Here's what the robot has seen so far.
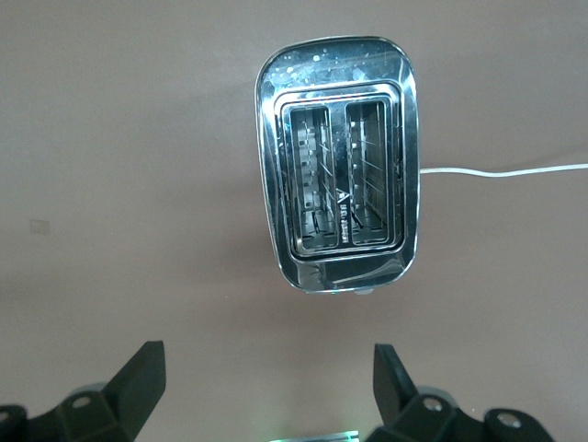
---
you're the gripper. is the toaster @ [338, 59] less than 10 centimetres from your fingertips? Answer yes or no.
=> No
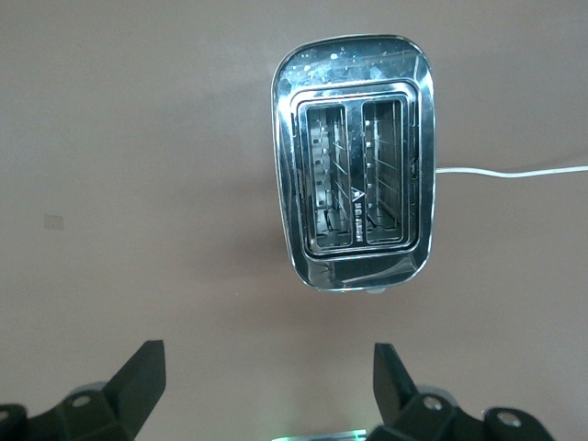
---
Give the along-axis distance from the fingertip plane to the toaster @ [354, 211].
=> 19.7 centimetres
